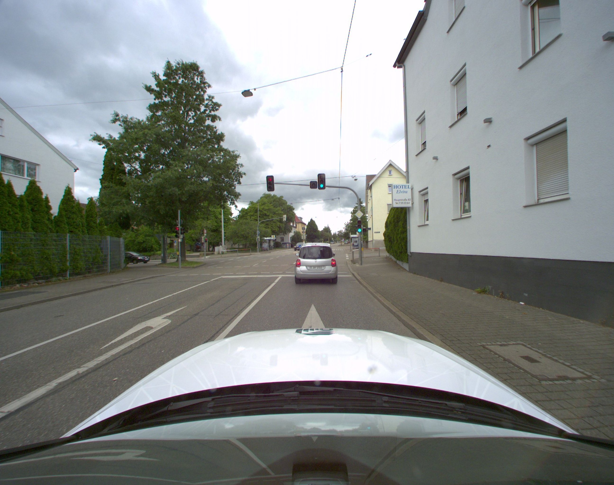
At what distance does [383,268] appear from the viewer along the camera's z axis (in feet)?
41.2

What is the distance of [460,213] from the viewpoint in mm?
7251

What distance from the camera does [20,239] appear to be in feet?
29.5

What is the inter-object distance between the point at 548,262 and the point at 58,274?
1735 cm

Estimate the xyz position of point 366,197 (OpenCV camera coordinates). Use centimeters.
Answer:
(1025, -804, 4249)

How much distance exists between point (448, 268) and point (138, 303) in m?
9.43

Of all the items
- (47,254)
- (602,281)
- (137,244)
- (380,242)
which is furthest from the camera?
(137,244)

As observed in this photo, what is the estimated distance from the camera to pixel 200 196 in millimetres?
20369

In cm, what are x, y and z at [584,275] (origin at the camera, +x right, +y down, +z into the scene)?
(457, 57, 385)

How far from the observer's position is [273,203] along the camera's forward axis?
6182cm

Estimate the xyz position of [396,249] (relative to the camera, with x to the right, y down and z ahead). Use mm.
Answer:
(4556, 431, 12253)

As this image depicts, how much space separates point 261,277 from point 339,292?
4.49 metres

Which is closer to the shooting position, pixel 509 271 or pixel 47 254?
pixel 509 271

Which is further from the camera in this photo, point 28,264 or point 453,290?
point 28,264

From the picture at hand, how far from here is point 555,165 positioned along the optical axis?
14.7 feet

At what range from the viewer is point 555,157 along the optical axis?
4.47 metres

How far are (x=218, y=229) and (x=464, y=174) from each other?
51.7 metres

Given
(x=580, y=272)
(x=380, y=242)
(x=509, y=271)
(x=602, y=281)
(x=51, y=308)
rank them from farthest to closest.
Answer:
(x=380, y=242), (x=51, y=308), (x=509, y=271), (x=580, y=272), (x=602, y=281)

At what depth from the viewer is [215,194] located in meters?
23.9

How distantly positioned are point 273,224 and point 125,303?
1950 inches

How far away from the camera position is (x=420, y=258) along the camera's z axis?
9.42 metres

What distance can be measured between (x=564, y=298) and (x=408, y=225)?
21.0 feet

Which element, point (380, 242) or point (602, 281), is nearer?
point (602, 281)
